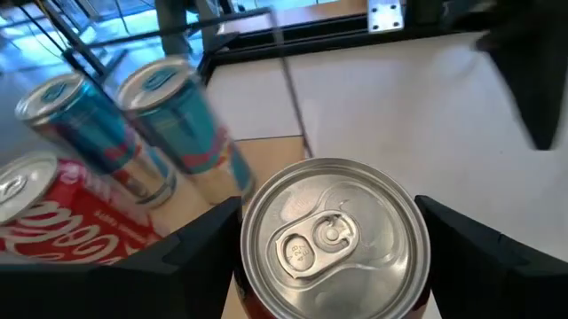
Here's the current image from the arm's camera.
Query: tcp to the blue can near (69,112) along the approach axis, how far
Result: 10 cm.
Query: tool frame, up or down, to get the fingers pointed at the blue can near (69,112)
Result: Up.
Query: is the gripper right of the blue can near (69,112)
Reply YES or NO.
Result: YES.
